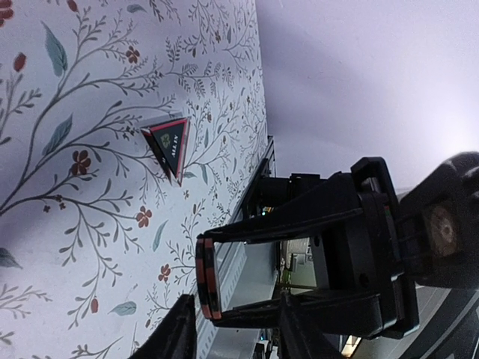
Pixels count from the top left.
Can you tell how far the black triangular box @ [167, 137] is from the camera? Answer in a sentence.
The estimated depth of the black triangular box @ [167, 137] from the camera is 20.3 cm.
